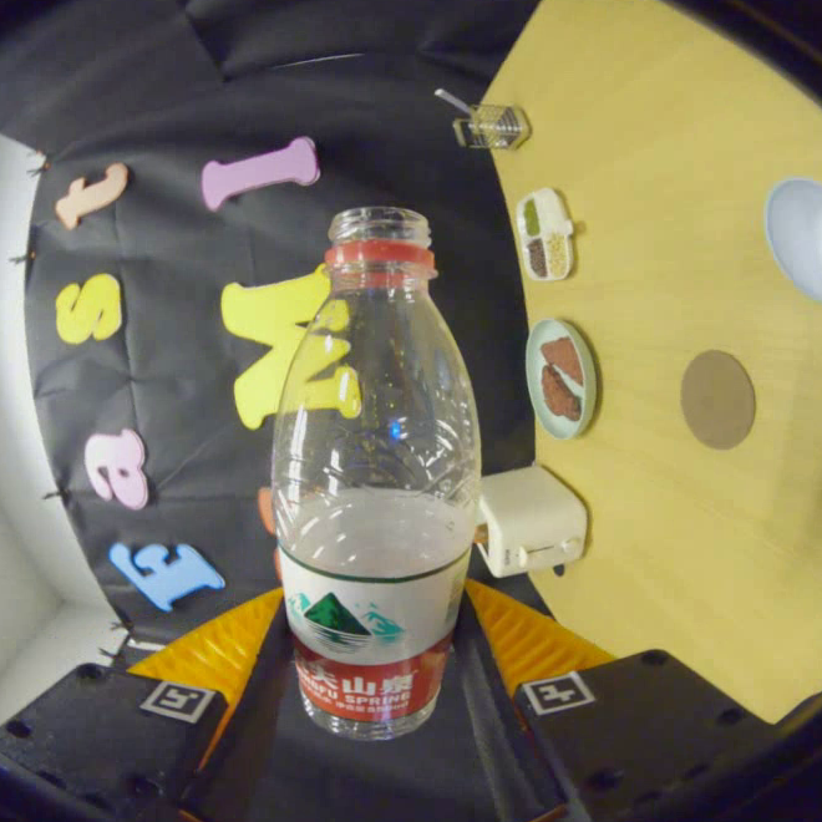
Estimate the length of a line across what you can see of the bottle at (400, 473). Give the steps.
True size ≈ 5.6 cm
Endpoints: (273, 473), (480, 473)
Size in pixels = 480 - 273 = 207 px
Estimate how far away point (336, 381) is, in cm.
9.9
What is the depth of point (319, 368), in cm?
10.1
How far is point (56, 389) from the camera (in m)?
0.959
